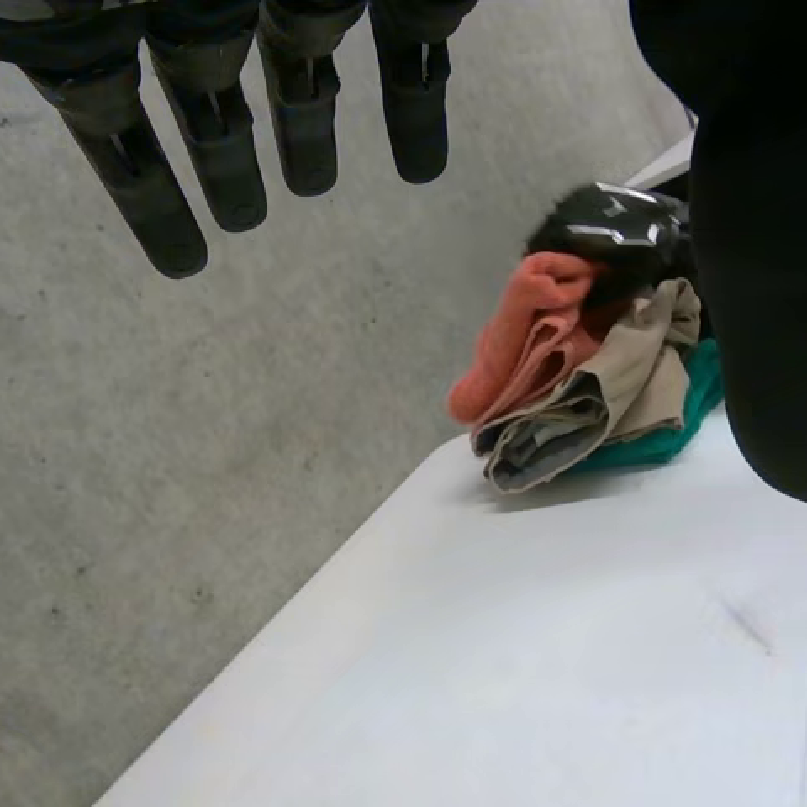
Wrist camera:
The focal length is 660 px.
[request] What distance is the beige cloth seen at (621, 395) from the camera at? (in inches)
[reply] 21.2 inches
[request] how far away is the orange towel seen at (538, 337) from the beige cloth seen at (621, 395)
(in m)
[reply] 0.091 metres
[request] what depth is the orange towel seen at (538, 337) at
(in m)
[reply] 0.583 metres
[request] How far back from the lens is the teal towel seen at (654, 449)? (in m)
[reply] 0.585 metres
